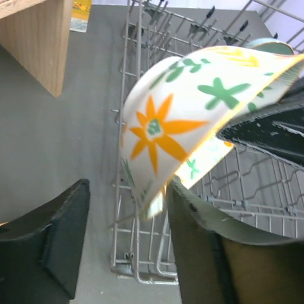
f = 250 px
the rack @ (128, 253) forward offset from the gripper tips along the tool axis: 43 mm
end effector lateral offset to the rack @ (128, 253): 4 mm to the right
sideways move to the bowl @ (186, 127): 23 mm to the right
